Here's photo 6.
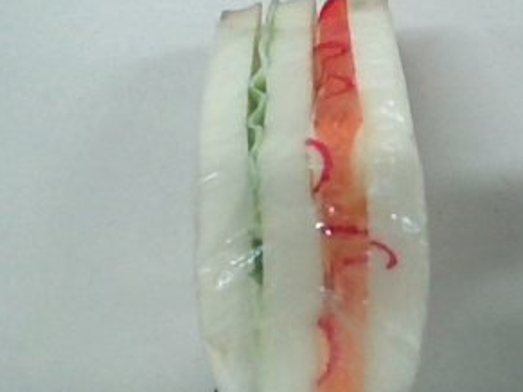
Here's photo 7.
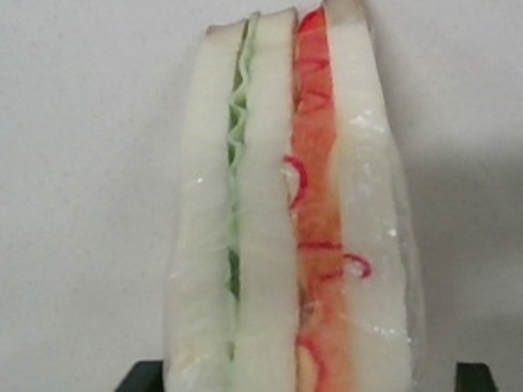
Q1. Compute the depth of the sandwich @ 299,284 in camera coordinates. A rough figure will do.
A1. About 15 cm.

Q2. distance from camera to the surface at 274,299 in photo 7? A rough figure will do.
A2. About 15 cm.

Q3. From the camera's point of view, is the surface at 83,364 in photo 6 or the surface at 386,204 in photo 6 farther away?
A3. The surface at 83,364 in photo 6.

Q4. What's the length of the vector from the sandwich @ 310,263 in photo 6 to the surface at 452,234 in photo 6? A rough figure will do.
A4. About 12 cm.

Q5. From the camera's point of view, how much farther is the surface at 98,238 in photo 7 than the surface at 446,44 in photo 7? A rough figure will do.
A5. About 3 cm.

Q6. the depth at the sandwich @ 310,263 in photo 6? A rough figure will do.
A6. About 14 cm.

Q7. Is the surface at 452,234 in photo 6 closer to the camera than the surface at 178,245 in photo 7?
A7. No.

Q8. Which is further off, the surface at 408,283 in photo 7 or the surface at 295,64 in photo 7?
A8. The surface at 295,64 in photo 7.

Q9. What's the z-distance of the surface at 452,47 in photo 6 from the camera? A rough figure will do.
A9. About 24 cm.

